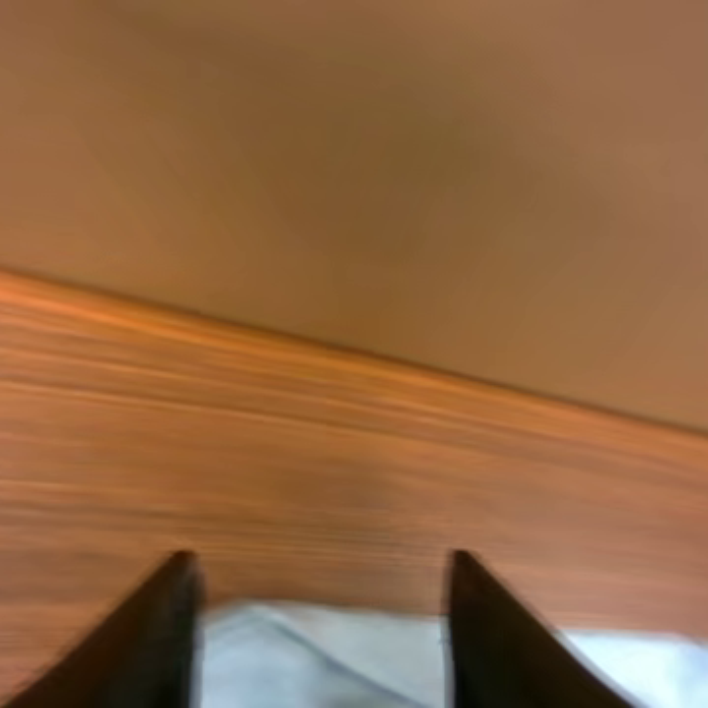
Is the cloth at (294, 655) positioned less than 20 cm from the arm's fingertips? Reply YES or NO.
YES

